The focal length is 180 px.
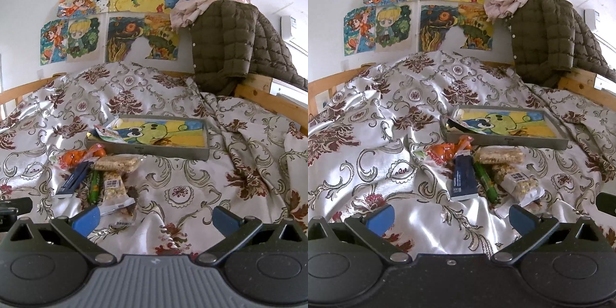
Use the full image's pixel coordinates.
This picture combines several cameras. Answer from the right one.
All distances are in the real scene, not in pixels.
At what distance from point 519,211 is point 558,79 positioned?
36.75 inches

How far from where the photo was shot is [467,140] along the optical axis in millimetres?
412

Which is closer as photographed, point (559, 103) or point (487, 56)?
point (559, 103)

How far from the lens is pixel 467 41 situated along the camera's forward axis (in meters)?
1.081

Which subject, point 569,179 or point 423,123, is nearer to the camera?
point 569,179

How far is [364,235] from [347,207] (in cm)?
18.1

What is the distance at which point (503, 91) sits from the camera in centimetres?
77.3

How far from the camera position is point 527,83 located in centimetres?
87.8

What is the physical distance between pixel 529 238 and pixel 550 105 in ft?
2.470

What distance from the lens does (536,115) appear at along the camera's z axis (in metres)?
0.646

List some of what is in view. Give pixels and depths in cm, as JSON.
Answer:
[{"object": "dark blue packet", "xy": [463, 178], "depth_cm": 32.6}, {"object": "grey tray", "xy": [520, 142], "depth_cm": 44.9}, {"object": "orange packet", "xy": [447, 151], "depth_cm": 38.7}, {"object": "green stick", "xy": [485, 181], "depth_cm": 33.5}]

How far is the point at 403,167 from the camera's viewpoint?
1.073ft

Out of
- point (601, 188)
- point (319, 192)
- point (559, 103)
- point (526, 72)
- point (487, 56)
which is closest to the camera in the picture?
point (319, 192)

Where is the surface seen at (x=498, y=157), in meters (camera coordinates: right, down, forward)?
(0.075, 0.007, 0.354)

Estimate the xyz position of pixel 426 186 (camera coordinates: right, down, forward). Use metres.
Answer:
(-0.062, 0.057, 0.301)

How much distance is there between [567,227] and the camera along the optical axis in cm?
7.7

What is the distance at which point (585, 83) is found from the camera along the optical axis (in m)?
0.634

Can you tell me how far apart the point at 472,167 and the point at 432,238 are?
18.5cm
